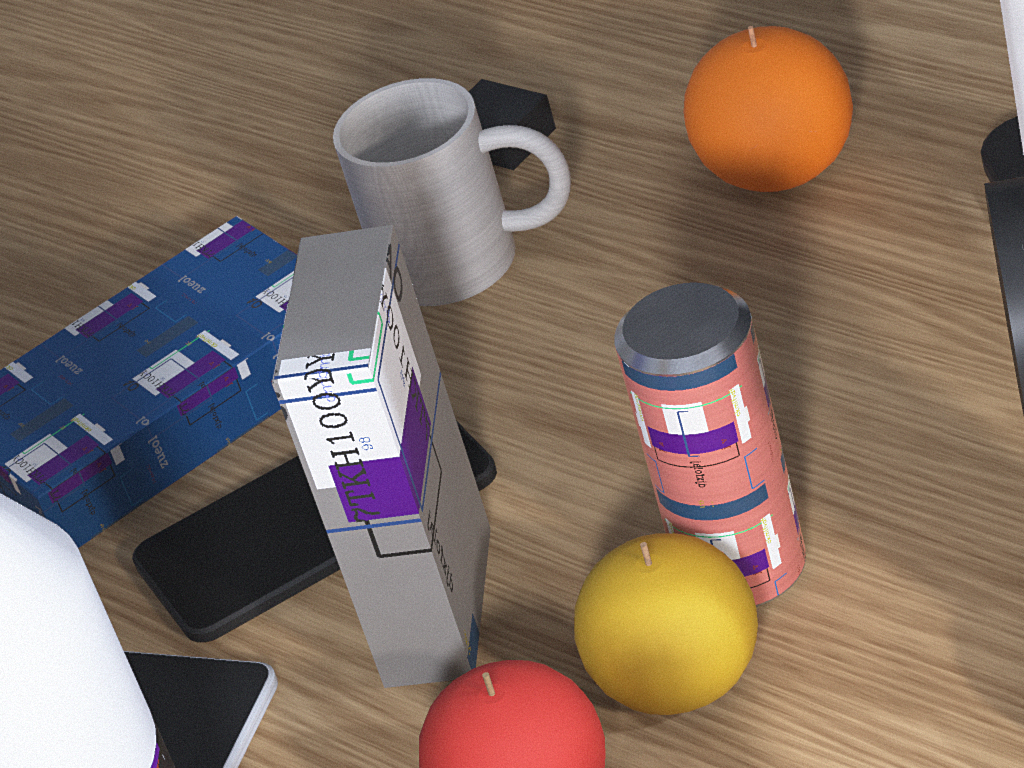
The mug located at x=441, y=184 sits 1.37 m from the camera.
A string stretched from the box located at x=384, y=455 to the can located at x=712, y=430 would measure 0.12 m.
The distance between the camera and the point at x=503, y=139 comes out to 1.37 m.
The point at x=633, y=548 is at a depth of 1.16 m.
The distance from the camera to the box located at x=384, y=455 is 1.14 m.
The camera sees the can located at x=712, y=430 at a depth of 1.14 m.
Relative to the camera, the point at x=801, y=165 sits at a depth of 1.38 m.
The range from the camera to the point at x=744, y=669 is 1.16 m.
